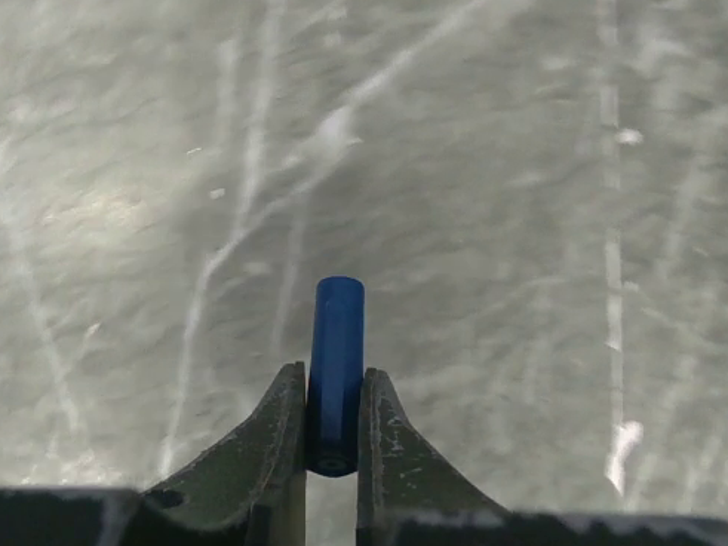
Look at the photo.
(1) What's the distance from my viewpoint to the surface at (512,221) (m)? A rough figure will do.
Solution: 0.25m
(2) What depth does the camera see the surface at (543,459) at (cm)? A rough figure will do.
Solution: 26cm
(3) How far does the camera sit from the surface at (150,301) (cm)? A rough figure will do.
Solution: 22cm
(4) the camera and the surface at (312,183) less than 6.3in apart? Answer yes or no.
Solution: no
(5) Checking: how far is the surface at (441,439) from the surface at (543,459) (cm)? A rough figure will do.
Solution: 5cm
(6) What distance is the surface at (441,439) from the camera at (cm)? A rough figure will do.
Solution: 25cm
